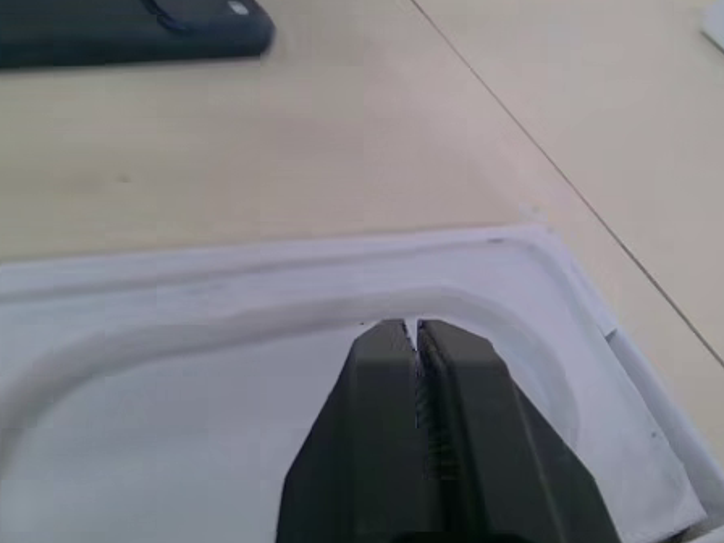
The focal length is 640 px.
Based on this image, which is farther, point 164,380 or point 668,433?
point 668,433

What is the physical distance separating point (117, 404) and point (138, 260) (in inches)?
1.44

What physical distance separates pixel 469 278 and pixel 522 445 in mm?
122

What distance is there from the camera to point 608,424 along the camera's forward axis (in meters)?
0.172

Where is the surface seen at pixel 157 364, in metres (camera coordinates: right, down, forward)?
(-0.044, 0.020, 0.137)

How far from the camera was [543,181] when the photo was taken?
0.898 ft

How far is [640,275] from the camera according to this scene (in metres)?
0.254

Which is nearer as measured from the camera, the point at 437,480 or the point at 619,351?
the point at 437,480

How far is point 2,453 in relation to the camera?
0.117 metres

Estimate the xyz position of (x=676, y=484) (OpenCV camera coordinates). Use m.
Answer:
(0.083, 0.056, 0.167)

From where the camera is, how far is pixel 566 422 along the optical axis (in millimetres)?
169

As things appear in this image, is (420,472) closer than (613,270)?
Yes

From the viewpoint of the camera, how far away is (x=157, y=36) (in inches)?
9.21

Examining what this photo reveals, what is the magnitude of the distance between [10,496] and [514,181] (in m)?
0.214

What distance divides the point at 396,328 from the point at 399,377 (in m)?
0.017

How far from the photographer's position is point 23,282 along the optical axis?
0.137 metres

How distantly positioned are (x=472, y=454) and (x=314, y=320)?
0.095 m

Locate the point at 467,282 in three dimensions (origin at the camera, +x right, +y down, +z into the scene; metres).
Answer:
(0.030, 0.003, 0.184)

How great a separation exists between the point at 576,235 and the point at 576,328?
76 mm

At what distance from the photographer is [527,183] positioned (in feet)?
0.881

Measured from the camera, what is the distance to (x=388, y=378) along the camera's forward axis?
0.243 feet

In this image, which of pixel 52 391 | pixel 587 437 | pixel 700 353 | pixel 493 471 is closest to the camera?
pixel 493 471

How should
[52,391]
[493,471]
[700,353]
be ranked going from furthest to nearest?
[700,353] → [52,391] → [493,471]
